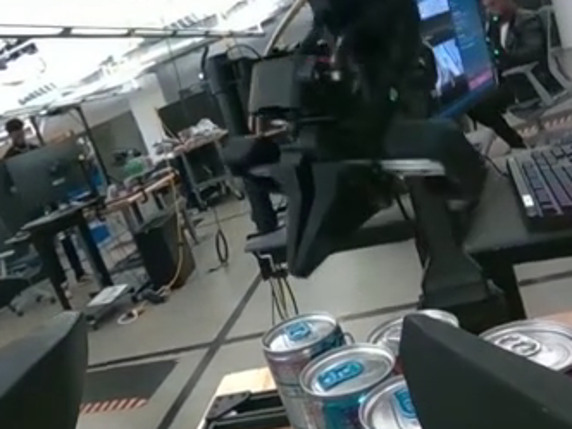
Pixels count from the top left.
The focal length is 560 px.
Q1. Given the spot at (95, 76) and the spot at (360, 31), return the one closer to the camera.
A1. the spot at (360, 31)

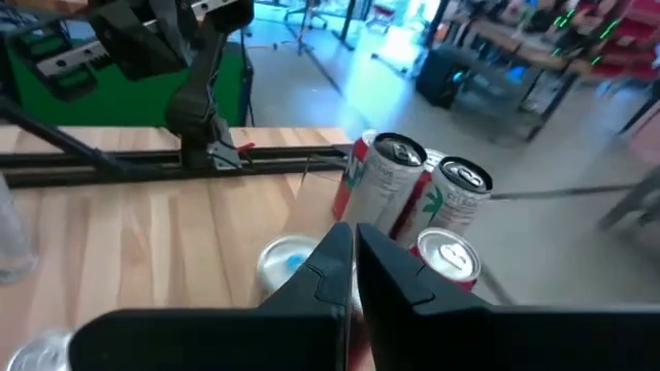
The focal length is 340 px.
Q2. Given the spot at (299, 87) and the spot at (568, 102), return the one closer to the camera.
A2. the spot at (299, 87)

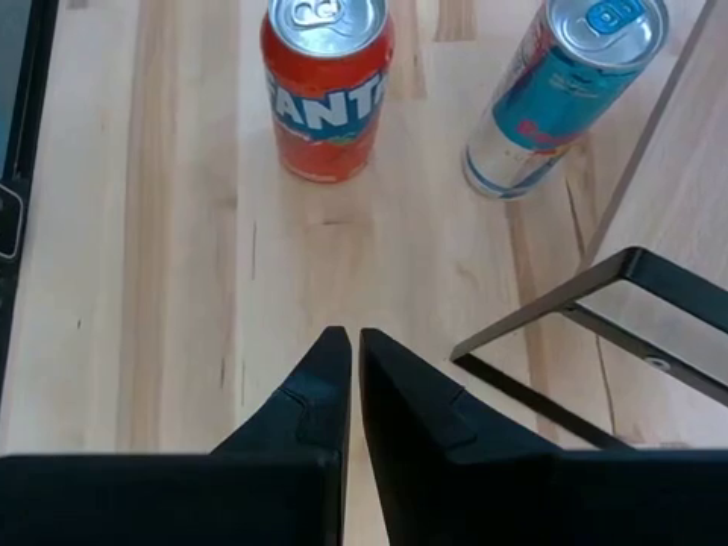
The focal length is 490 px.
Q3. Given the spot at (719, 299) and the spot at (34, 38), return the one closer to the camera.
A3. the spot at (719, 299)

